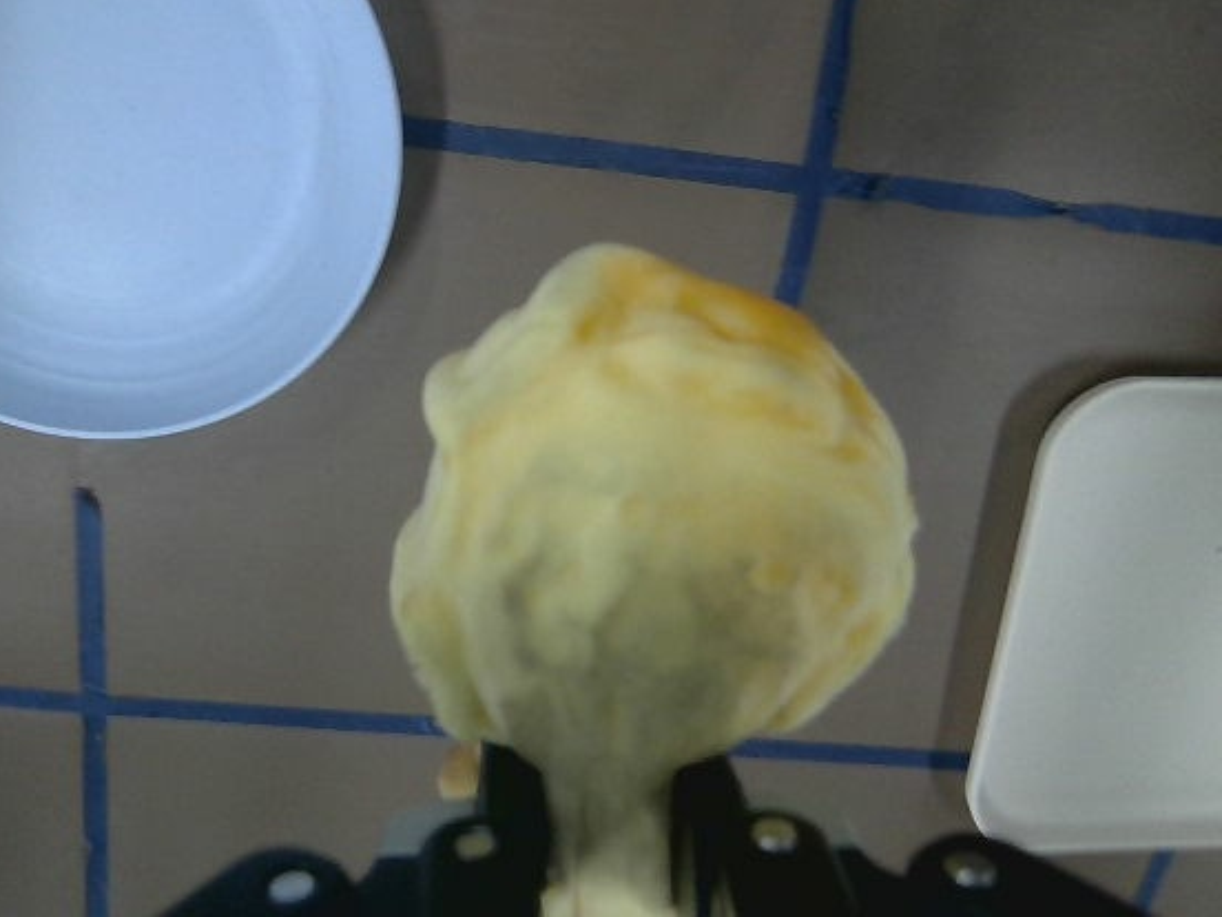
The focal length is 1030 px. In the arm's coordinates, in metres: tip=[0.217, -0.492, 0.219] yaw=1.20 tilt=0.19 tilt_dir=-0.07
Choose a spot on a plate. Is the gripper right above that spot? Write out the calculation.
Plate: pixel (1096, 756)
Spot straight below the gripper: (593, 756)
Error right in the picture ~ 0.253 m
Error up in the picture ~ -0.192 m
Picture right, in the arm's axes = (cos(yaw), sin(yaw)) = (cos(1.20), sin(1.20)) = (0.362, 0.932)
Picture up, in the arm's axes = (-sin(yaw), cos(yaw)) = (-0.932, 0.362)
Move = error right * picture right + error up * picture up = 0.253 * (0.362, 0.932) + (-0.192) * (-0.932, 0.362) = (0.271, 0.166) m
New position = tip + move = (0.217, -0.492) + (0.271, 0.166) = (0.488, -0.326) m
Distance to move = sqrt(0.271**2 + 0.166**2) = 0.318 m
Lined up (within 0.02 m)? 0.318 >= 0.02, so no
